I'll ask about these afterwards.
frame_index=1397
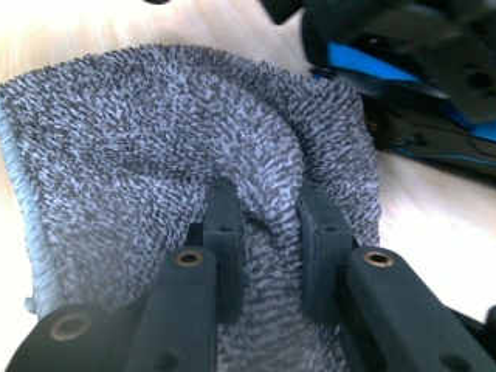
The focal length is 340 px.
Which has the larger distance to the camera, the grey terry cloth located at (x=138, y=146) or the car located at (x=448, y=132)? The car
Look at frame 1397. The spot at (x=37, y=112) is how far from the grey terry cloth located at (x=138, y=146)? 28 millimetres
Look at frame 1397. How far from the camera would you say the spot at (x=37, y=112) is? 86 millimetres
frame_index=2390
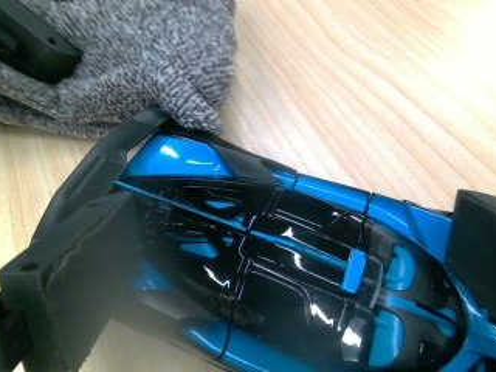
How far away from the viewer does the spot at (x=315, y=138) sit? 149 millimetres
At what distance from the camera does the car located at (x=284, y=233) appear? 90 millimetres
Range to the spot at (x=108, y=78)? 131 millimetres
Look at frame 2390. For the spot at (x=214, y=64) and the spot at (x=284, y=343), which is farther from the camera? The spot at (x=214, y=64)
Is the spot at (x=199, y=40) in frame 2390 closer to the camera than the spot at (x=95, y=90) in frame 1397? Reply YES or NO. NO
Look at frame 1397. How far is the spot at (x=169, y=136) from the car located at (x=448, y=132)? 86 millimetres
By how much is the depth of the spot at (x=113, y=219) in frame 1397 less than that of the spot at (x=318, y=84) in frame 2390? 85 millimetres
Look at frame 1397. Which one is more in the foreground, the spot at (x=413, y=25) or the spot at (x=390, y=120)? The spot at (x=413, y=25)
